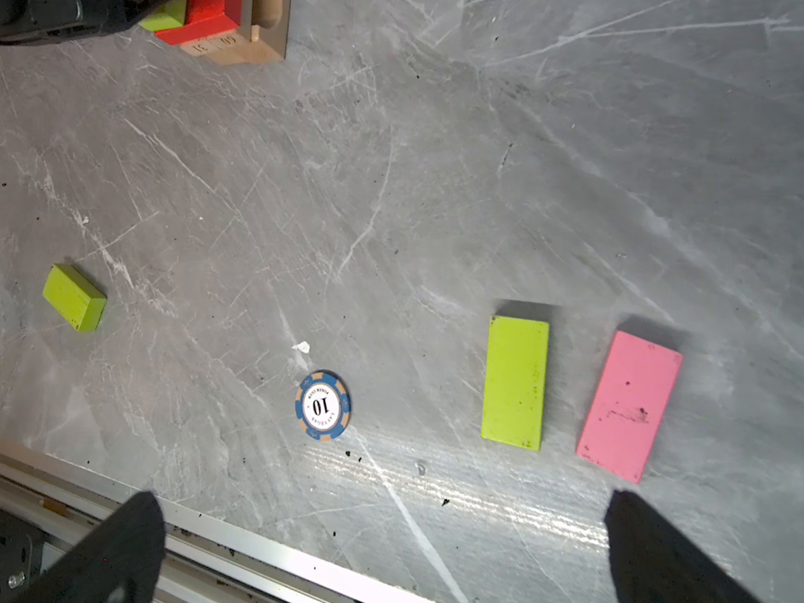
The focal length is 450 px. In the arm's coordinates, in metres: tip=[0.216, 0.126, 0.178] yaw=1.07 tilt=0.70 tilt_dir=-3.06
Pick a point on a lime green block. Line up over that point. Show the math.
Lime green block: pixel (520, 338)
Where the gripper would land: (502, 390)
Offset right in the picture ≈ 0.010 m
Offset up in the picture ≈ 0.025 m
Picture right, in the arm's axes = (cos(yaw), sin(yaw)) = (cos(1.07), sin(1.07)) = (0.480, 0.877)
Picture up, in the arm's axes = (-sin(yaw), cos(yaw)) = (-0.877, 0.480)
Move = offset right × picture right + offset up × picture up = 0.010 × (0.480, 0.877) + 0.025 × (-0.877, 0.480) = (-0.017, 0.021) m
Goal = tip + move = (0.216, 0.126) + (-0.017, 0.021) = (0.199, 0.147) m
Distance to move = √((-0.017)² + 0.021²) = 0.027 m
Lined up before the move (within 0.02 m)? 0.027 ≥ 0.02, so no
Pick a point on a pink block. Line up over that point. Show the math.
Pink block: pixel (640, 372)
Where the gripper would land: (502, 390)
Offset right in the picture ≈ 0.063 m
Offset up in the picture ≈ 0.012 m
Picture right, in the arm's axes = (cos(yaw), sin(yaw)) = (cos(1.07), sin(1.07)) = (0.480, 0.877)
Picture up, in the arm's axes = (-sin(yaw), cos(yaw)) = (-0.877, 0.480)
Move = offset right × picture right + offset up × picture up = 0.063 × (0.480, 0.877) + 0.012 × (-0.877, 0.480) = (0.020, 0.061) m
Goal = tip + move = (0.216, 0.126) + (0.020, 0.061) = (0.236, 0.187) m
Distance to move = √(0.020² + 0.061²) = 0.064 m
Lined up before the move (within 0.02 m)? 0.064 ≥ 0.02, so no
